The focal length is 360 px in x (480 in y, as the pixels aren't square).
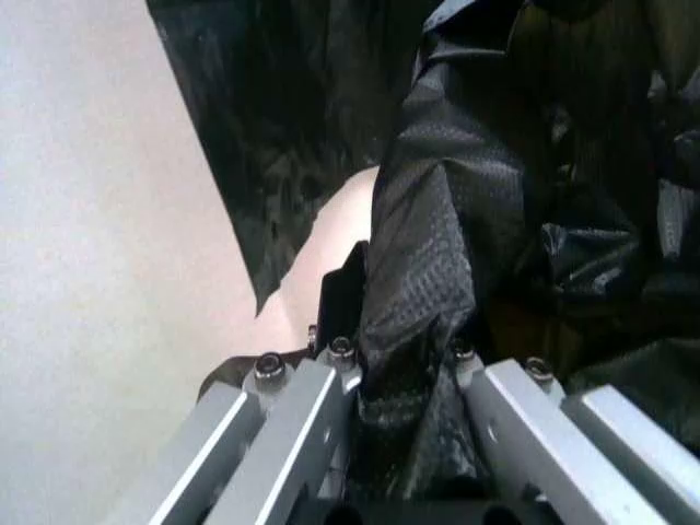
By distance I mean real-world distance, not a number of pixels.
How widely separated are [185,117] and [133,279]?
0.11 metres

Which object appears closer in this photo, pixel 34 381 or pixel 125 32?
pixel 125 32

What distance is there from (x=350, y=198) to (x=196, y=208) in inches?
5.41

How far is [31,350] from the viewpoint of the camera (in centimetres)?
28.9

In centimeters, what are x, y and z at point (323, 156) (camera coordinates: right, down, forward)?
(-1.9, -6.4, 27.8)

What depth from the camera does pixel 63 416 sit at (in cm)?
31.7

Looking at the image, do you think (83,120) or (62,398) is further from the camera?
(62,398)

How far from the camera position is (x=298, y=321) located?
36.8cm

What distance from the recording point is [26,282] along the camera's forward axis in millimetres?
271

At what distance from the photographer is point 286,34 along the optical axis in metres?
0.23

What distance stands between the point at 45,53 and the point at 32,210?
8.5 cm

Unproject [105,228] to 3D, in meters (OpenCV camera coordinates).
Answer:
(-0.190, -0.022, 0.278)

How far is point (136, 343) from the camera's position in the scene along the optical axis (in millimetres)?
318

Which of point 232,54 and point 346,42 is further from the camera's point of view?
point 346,42

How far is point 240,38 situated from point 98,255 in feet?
0.60

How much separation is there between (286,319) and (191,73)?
21.3 cm

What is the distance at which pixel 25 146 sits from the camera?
0.24m

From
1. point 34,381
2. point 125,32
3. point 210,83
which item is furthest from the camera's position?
point 34,381

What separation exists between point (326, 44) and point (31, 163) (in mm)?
217

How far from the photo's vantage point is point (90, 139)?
25.5 cm

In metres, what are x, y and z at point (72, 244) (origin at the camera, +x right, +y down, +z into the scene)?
(-0.213, -0.013, 0.274)

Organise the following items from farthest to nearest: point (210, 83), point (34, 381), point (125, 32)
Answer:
point (34, 381) > point (125, 32) > point (210, 83)

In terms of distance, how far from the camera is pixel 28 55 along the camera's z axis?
9.01 inches
